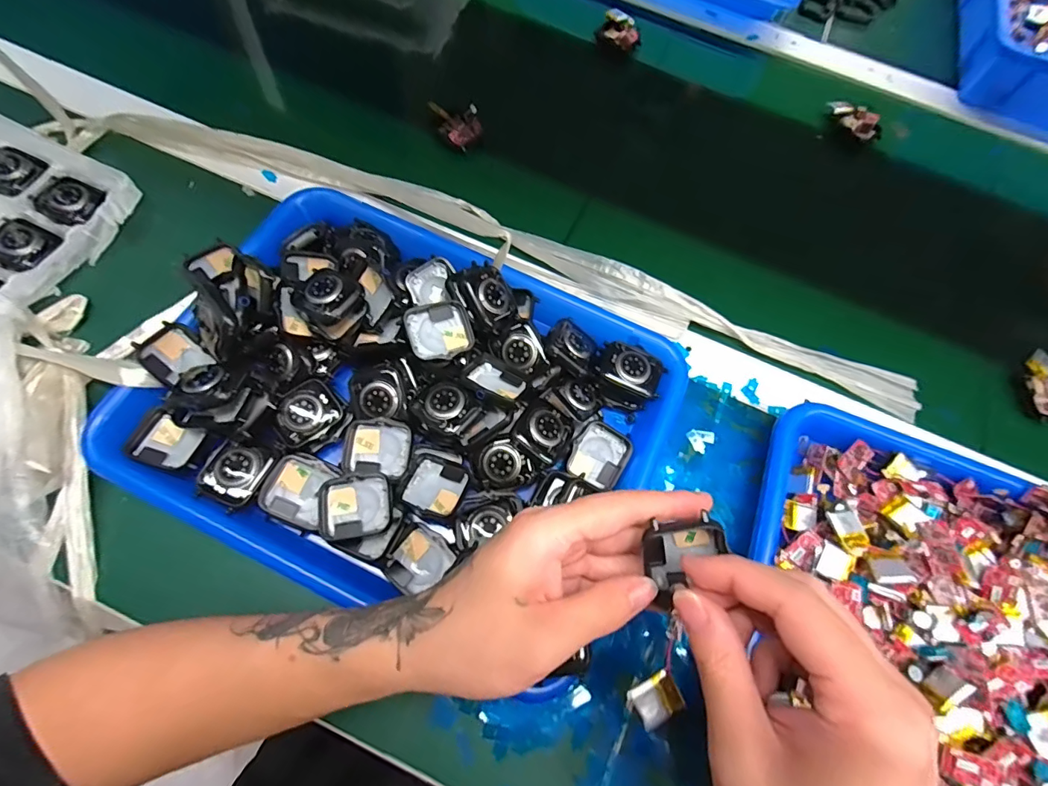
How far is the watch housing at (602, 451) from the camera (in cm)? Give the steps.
Edge pixels: (613, 429), (585, 482)
True size ≈ 4.1 cm
Size in pixels = sqrt((613 - 585)^2 + (482 - 429)^2) = 60 px
Focal length ≈ 470 px
Distance from the camera = focal length * true size / size in pixels = 470 * 4.1 / 60 = 32.1 cm
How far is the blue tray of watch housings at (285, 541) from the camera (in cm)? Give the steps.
Edge pixels: (87, 459), (568, 683)
True size ≈ 35.8 cm
Size in pixels = sqrt((568 - 87)^2 + (683 - 459)^2) = 531 px
Distance from the camera = focal length * true size / size in pixels = 470 * 35.8 / 531 = 31.7 cm
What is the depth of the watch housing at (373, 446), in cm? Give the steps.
Edge pixels: (343, 450), (411, 450)
True size ≈ 4.4 cm
Size in pixels = 411 - 343 = 68 px
Distance from the camera = focal length * true size / size in pixels = 470 * 4.4 / 68 = 30.4 cm
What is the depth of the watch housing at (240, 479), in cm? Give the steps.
Edge pixels: (263, 448), (230, 509)
True size ≈ 4.3 cm
Size in pixels = sqrt((263 - 230)^2 + (509 - 448)^2) = 69 px
Distance from the camera = focal length * true size / size in pixels = 470 * 4.3 / 69 = 29.3 cm
